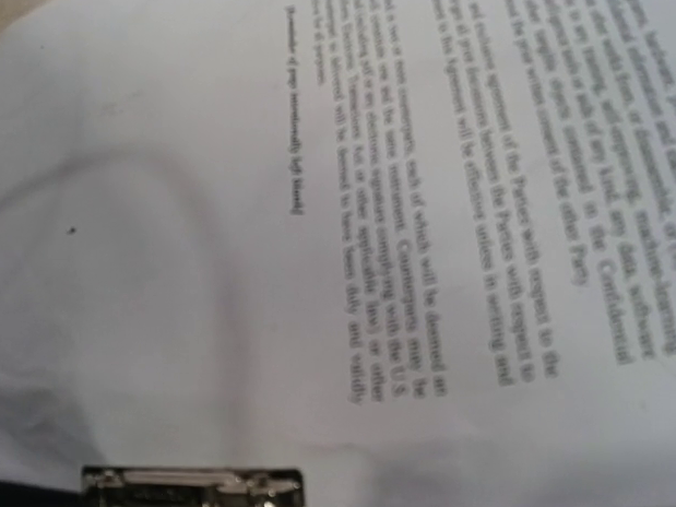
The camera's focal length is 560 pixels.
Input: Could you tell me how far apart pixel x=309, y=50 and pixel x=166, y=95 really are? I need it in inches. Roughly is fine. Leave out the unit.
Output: 2
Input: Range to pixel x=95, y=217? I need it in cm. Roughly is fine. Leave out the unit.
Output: 17
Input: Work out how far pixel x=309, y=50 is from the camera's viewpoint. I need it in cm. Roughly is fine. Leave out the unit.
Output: 15
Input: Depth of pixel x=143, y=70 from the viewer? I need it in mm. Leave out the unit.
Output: 182
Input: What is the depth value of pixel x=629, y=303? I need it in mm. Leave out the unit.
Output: 98
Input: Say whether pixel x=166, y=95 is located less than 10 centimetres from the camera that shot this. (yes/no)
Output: no
